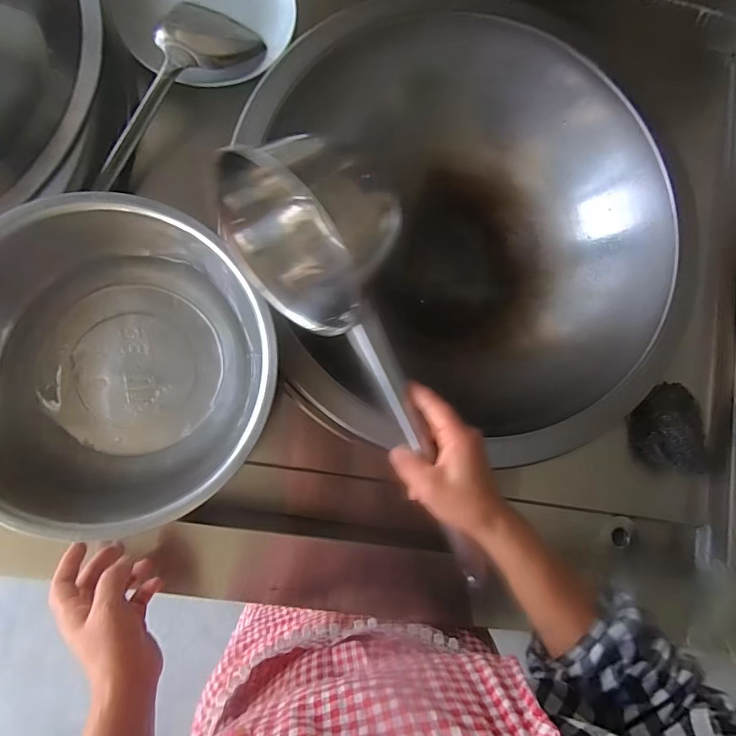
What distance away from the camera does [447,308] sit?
0.733 m

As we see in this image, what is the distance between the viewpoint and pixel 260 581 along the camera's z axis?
60.9 centimetres

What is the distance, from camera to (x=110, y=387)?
50.3cm

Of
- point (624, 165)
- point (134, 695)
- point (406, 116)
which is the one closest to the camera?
point (134, 695)

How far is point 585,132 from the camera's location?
61.4 centimetres

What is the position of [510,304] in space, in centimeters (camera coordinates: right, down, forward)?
(22.7, -10.1, 71.5)

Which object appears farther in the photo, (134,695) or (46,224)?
(46,224)

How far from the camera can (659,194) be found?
58.8cm

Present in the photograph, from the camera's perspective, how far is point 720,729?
10.65 inches

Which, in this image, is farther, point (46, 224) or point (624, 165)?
point (624, 165)

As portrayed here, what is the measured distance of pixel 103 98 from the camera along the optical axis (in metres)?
0.513

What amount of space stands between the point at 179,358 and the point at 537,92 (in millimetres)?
577

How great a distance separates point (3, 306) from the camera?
0.456 m

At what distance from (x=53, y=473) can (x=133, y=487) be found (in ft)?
0.246

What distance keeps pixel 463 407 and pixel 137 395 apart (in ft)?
1.498

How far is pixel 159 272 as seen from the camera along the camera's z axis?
51.3 cm

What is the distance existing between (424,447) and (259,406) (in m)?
0.174

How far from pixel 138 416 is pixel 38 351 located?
0.118 metres

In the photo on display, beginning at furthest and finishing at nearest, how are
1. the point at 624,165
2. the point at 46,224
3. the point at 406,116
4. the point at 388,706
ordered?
1. the point at 624,165
2. the point at 406,116
3. the point at 46,224
4. the point at 388,706

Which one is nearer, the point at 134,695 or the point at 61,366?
the point at 134,695

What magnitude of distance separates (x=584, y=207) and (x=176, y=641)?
1.261 m

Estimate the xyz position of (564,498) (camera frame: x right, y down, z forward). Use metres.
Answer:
(0.316, 0.209, 0.719)

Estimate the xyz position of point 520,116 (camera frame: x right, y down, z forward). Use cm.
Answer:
(21.4, -35.1, 63.1)
